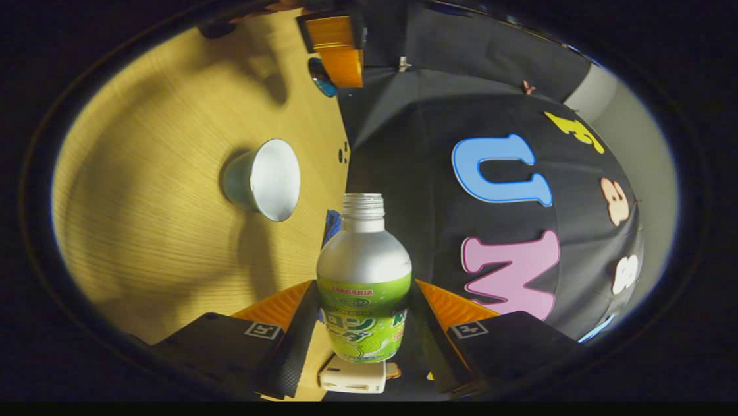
At what distance from the camera does the point at (353, 153) appear? I need it in metres. Return JSON.
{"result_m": 0.682}
How far does the camera sit from the point at (362, 262)? I need it in metres. Return JSON.
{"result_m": 0.109}
What's the range from the camera to the point at (247, 124)? I need it in metres. Return JSON.
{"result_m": 0.202}
What distance separates the point at (362, 262) from the point at (187, 247)? I need it in metres. Return JSON.
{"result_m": 0.148}
Let me check the distance from the point at (503, 292) to the point at (353, 153). I need it in metres. Return JSON.
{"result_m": 0.677}
Please tell me the depth of the point at (503, 292) as seen from the camera. I need it in metres. Return JSON.
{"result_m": 0.456}
